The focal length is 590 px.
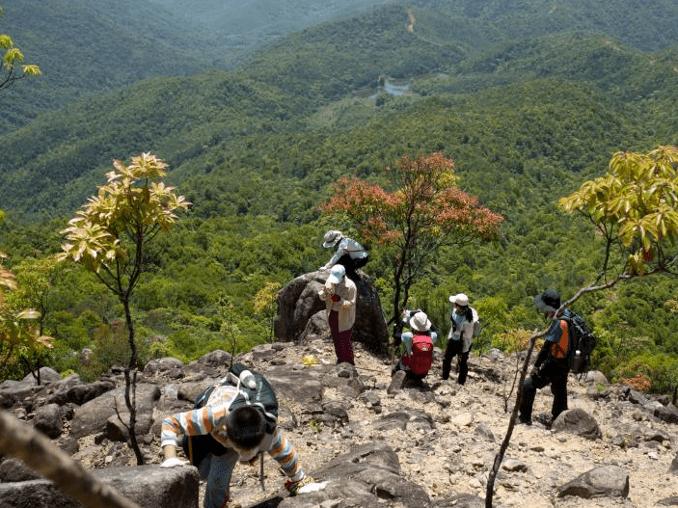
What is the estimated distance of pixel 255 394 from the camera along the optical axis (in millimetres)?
6020

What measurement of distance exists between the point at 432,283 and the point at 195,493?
3727 centimetres

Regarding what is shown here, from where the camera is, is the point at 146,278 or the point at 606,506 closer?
the point at 606,506

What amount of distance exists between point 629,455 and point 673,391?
34.8 feet

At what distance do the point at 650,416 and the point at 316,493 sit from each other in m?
8.23

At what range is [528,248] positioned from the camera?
5411 cm

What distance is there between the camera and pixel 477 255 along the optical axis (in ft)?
169

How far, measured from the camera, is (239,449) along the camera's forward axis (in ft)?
19.0

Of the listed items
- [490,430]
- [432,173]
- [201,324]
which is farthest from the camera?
[201,324]

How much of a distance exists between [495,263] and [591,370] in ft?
112

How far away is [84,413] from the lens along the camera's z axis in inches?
365

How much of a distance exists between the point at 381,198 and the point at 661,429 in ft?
25.4

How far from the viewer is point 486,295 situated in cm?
4094

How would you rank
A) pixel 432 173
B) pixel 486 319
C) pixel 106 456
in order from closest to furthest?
pixel 106 456, pixel 432 173, pixel 486 319

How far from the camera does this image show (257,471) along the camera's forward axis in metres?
7.70

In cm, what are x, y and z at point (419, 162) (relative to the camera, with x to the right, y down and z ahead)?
(195, -222, 1435)

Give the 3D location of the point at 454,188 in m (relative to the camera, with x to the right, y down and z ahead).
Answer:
(2.94, -1.66, 14.94)

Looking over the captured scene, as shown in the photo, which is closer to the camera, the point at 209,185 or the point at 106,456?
the point at 106,456

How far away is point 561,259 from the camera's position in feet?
163

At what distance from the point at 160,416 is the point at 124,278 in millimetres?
23625

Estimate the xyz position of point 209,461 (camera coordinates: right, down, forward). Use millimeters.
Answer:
(-1376, 2215, 6337)

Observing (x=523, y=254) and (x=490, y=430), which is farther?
(x=523, y=254)

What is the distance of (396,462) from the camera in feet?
25.4
